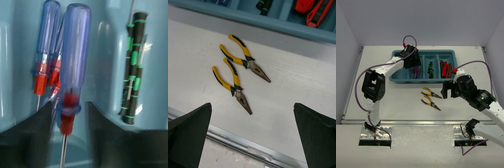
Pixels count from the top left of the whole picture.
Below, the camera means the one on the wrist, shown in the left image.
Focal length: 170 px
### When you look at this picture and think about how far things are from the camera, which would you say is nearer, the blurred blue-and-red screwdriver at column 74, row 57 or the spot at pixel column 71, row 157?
blurred blue-and-red screwdriver at column 74, row 57

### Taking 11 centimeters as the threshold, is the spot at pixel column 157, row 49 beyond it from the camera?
Yes

